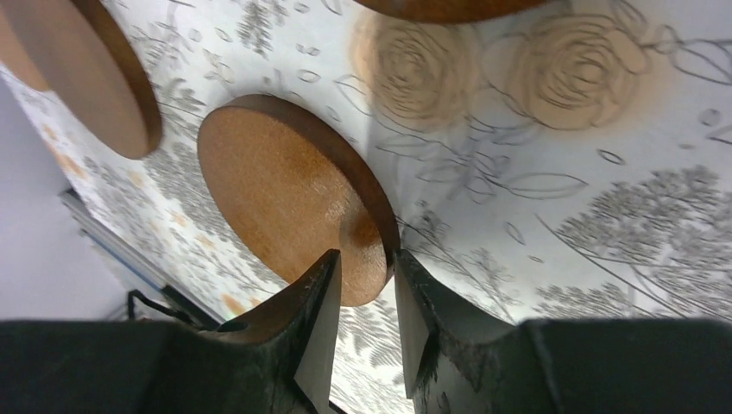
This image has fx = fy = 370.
With the gripper as reference, the brown coaster at [298, 194] sits to the left.
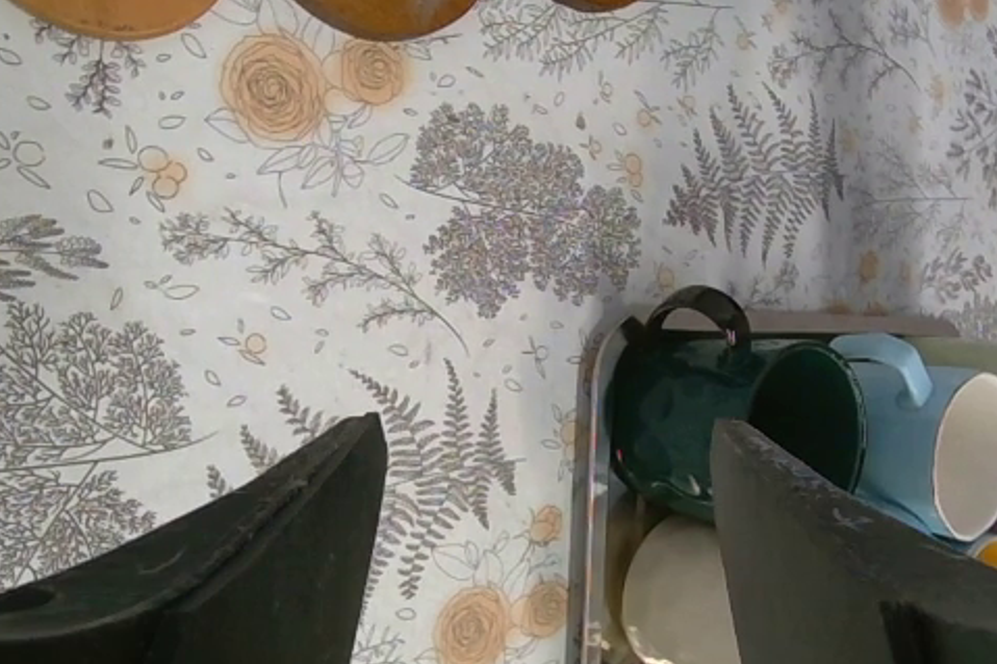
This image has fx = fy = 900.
With the gripper as reference, the dark green cup sits to the right.
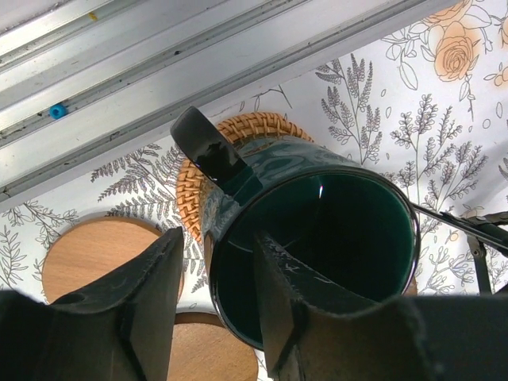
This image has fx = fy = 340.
With the gripper as reference, the coaster at [101, 244] sits to the left.
